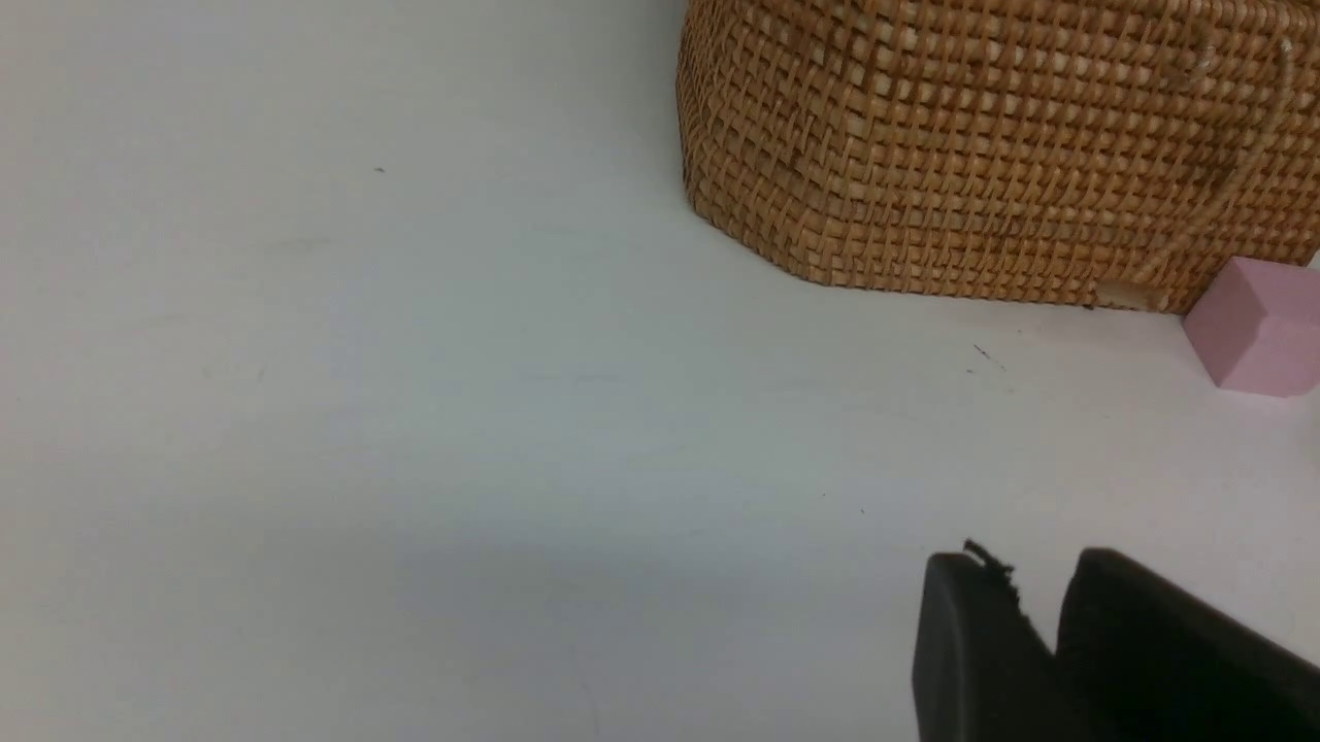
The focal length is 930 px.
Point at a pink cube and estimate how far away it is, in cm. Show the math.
Position in the image: (1253, 321)
Opposite edges: (1251, 260), (1251, 392)
Size in the image = 392 - 260 = 132 px
Actual size ≈ 4.7 cm
Depth = focal length · actual size / size in the image = 930 · 4.7 / 132 = 33.1 cm
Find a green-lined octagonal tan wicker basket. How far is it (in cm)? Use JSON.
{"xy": [1028, 150], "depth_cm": 29.9}
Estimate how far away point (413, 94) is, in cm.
37.4
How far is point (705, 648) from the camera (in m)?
0.226
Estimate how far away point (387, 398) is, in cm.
26.3
